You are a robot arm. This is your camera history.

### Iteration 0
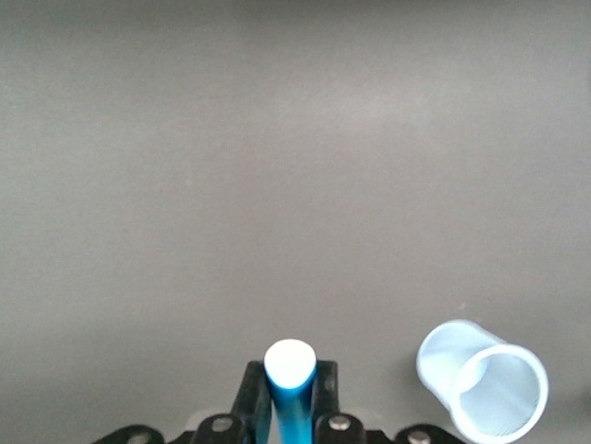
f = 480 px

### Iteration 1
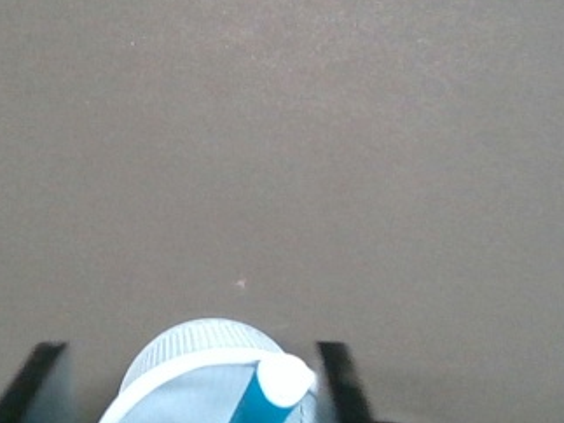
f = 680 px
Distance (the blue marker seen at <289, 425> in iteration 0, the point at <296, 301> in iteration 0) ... 0.326 meters
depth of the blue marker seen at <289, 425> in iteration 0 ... 0.154 meters
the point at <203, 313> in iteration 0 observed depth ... 0.471 meters
